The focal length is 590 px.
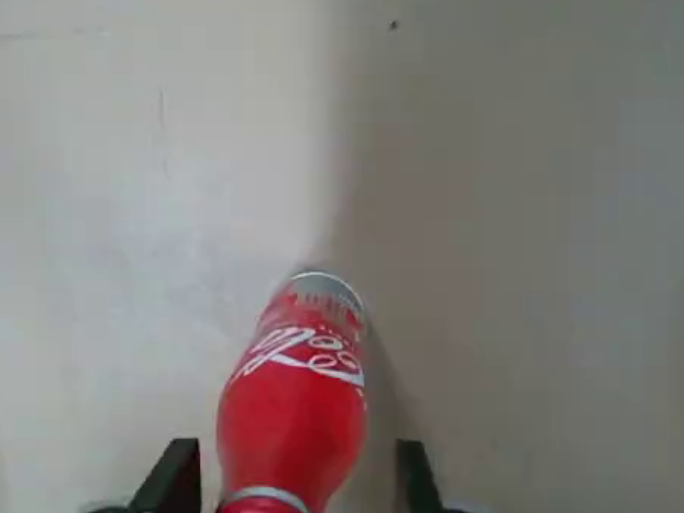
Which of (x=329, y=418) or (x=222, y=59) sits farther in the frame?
(x=222, y=59)

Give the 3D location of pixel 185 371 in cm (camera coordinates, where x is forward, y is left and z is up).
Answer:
(31.8, 8.5, -6.3)

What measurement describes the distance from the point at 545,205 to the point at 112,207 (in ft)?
0.708

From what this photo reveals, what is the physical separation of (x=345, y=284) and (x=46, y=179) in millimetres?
161

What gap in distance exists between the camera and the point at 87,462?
33.4cm

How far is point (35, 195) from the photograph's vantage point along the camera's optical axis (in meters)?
0.298

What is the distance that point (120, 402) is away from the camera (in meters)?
0.324

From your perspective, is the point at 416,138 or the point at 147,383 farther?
the point at 147,383

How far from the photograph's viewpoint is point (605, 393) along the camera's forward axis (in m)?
0.310

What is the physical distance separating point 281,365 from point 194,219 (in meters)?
0.133

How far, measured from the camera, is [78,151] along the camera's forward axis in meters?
0.292

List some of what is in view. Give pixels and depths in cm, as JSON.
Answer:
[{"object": "upright cola bottle", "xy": [294, 387], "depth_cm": 18.0}]

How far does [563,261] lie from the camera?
295 mm

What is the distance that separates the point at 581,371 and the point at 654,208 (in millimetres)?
89

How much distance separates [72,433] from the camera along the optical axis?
0.330m

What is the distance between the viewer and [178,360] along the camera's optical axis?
31.6 cm

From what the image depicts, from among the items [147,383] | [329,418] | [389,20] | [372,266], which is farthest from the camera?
[147,383]

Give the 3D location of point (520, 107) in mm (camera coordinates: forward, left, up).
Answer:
(279, -84, 70)
